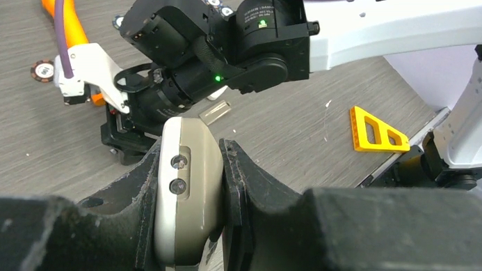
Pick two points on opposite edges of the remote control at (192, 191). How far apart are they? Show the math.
True size ≈ 2.0 cm
Endpoints: (158, 189), (221, 194)
Size in pixels = sqrt((221 - 158)^2 + (194 - 189)^2) = 63 px
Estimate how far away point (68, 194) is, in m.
0.381
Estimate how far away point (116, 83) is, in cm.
31.1
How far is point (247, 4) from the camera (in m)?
0.280
